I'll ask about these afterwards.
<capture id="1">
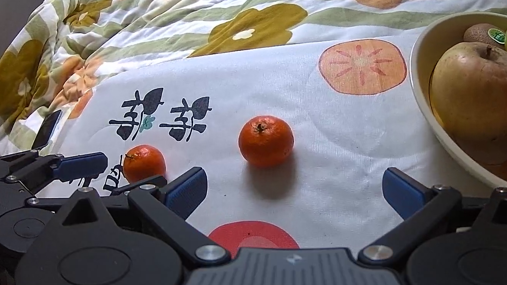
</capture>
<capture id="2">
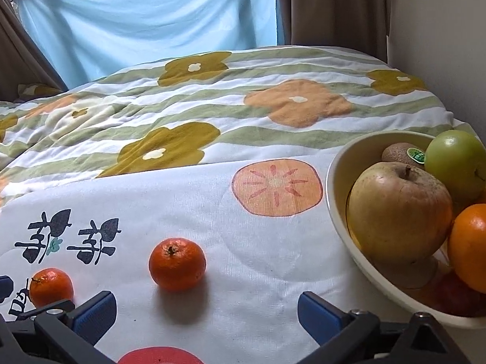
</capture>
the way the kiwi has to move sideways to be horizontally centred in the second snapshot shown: left.
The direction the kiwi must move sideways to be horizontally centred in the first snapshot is left.
